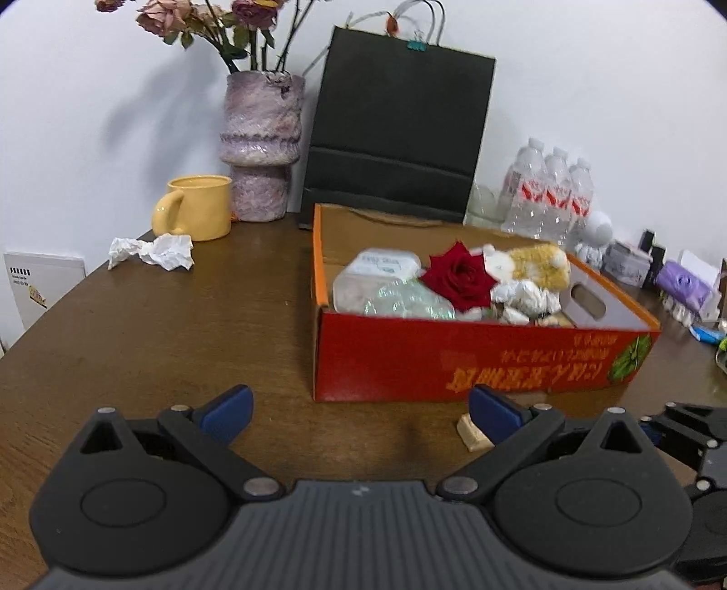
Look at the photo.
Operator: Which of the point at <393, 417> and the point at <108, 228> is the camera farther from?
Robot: The point at <108, 228>.
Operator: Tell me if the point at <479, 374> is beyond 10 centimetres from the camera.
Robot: Yes.
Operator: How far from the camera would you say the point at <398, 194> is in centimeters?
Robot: 49.5 centimetres.
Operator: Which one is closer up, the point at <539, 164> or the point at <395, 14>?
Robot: The point at <395, 14>.
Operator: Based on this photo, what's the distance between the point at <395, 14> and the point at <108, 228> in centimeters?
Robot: 73.8 centimetres.
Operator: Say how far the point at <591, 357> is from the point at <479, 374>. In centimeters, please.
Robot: 10.8 centimetres.
